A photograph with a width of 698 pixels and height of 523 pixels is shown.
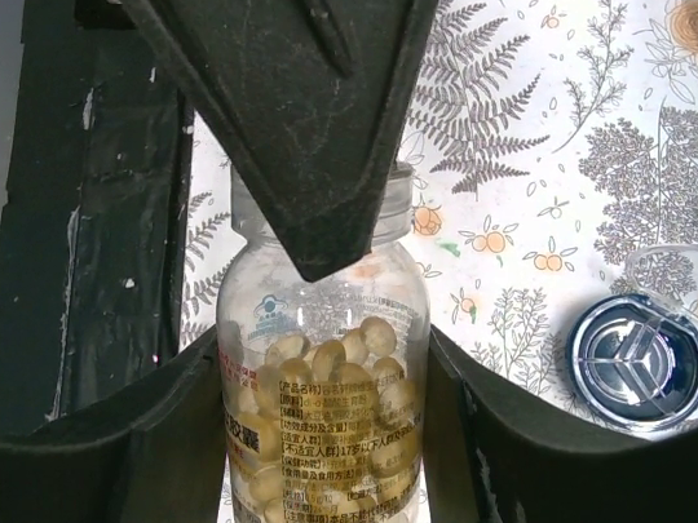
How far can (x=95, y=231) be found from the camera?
1.092ft

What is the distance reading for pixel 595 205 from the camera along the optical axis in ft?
1.033

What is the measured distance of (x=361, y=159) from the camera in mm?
84

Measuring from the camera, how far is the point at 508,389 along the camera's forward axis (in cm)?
9.5

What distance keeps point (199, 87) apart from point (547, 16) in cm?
33.7

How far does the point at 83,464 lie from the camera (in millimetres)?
54

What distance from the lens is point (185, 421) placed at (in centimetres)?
9.2

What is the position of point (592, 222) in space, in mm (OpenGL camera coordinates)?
(148, 24, -313)

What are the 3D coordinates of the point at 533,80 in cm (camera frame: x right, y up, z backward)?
(12.0, 11.8, -33.3)

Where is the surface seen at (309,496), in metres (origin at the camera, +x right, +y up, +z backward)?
(-0.009, -0.051, -0.109)

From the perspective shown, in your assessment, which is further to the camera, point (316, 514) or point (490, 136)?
point (490, 136)

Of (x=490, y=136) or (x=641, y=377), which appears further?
(x=490, y=136)

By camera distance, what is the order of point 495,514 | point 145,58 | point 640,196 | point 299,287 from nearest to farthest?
point 495,514 → point 299,287 → point 640,196 → point 145,58

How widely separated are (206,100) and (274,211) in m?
0.021

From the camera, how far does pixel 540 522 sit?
0.061 meters

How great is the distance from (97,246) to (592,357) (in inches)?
12.34

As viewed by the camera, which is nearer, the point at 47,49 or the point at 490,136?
the point at 490,136

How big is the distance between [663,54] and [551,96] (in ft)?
0.253

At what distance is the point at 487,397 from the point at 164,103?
12.96 inches

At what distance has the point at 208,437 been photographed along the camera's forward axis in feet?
0.354

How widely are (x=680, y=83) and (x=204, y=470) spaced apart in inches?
14.29

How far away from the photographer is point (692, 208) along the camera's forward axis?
0.311 meters

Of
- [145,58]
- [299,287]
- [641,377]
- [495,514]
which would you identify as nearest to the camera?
[495,514]
